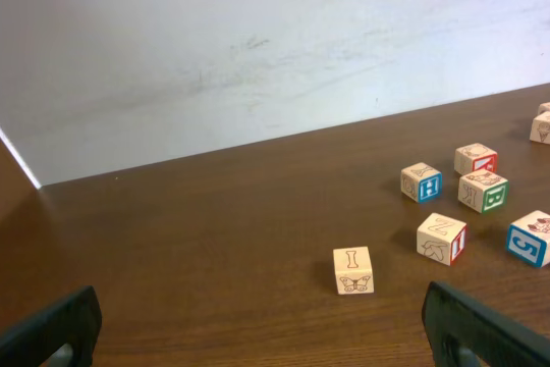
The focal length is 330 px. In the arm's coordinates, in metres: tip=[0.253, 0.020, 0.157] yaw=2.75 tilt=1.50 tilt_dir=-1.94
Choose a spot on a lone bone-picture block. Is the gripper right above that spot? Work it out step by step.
Lone bone-picture block: pixel (353, 270)
Spot straight below the gripper: below the image
Gap right in the image ≈ 0.046 m
Gap up in the image ≈ 0.136 m
Image right, in the arm's axes = (cos(yaw), sin(yaw)) = (cos(2.75), sin(2.75)) = (-0.924, 0.382)
Image up, in the arm's axes = (-sin(yaw), cos(yaw)) = (-0.382, -0.924)
Move = gap right * image right + gap up * image up = 0.046 * (-0.924, 0.382) + 0.136 * (-0.382, -0.924) = (-0.094, -0.108) m
Goal = tip + move = (0.253, 0.020) + (-0.094, -0.108) = (0.159, -0.088) m
Length of the move = sqrt((-0.094)^2 + (-0.108)^2) = 0.143 m
Lined up (within 0.02 m)? 0.143 >= 0.02, so no
